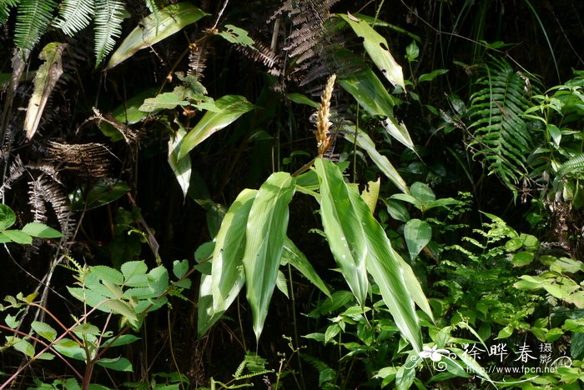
Depth check: which is nearer the camera, the dried brown frond at column 82, row 157 or the drooping leaf at column 368, row 246? -> the drooping leaf
how far away is the sunlit leaf at column 266, row 243 from the camera in this shot
[meters] -> about 1.73 meters
Looking at this photo, what's the depth of pixel column 393, row 282 (meters)? -> about 1.71 meters
distance from the dried brown frond at column 82, row 157 to the sunlit leaf at column 266, row 243 (meters)? -> about 0.54 meters
If I'm looking through this camera, how far away is pixel column 375, row 232 (meters)? -> about 1.75 meters
